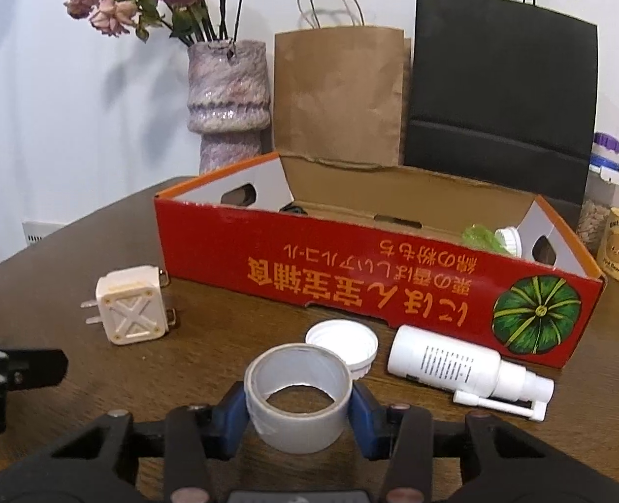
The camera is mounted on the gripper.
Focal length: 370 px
**Question:** How far does point 243,4 lie from the point of view of this shot (centimeters)? A rough figure will do.
**Answer:** In this image, the depth of point 243,4 is roughly 54 cm.

**Question:** the depth at point 235,131 (centimeters)? A rough figure will do.
**Answer:** From where the picture was taken, point 235,131 is about 53 cm away.

**Question:** how far away is point 326,82 from the camera in this shot
I need it in centimeters. A rough figure will do.
**Answer:** The depth of point 326,82 is 51 cm.

